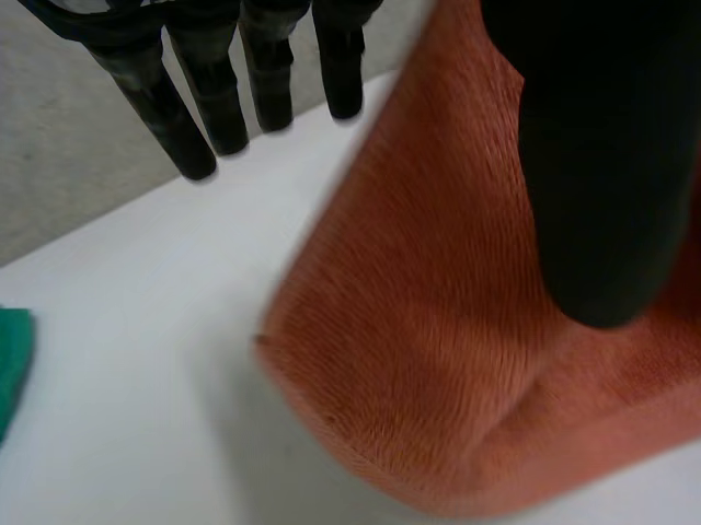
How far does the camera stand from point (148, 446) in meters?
0.205

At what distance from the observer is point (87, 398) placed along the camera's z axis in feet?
0.815

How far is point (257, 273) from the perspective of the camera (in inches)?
11.85

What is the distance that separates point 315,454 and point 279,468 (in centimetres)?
1.6

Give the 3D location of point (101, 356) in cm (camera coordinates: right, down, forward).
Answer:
(-16.3, 5.9, 27.9)

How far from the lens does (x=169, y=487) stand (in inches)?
7.24

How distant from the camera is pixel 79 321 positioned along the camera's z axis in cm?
32.7

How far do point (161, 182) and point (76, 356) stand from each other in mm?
338

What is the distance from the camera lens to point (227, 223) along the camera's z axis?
38.9 cm

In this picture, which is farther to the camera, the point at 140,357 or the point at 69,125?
the point at 69,125

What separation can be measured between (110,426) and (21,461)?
50 mm

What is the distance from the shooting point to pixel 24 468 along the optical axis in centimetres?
21.9

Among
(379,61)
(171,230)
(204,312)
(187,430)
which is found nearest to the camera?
(187,430)

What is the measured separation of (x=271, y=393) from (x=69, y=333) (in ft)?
0.660

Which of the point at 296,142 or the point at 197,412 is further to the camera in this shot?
the point at 296,142

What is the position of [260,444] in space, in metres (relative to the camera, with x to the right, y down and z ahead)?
(-0.040, 0.079, 0.188)

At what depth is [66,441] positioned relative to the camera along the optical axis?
0.225m

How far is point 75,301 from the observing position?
0.358 metres

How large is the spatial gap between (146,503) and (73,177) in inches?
18.40

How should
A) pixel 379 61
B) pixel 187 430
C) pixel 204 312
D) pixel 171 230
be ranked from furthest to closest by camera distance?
pixel 379 61 → pixel 171 230 → pixel 204 312 → pixel 187 430

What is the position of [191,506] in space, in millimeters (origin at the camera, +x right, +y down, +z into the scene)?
(-65, 98, 173)

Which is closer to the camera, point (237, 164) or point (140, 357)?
point (140, 357)
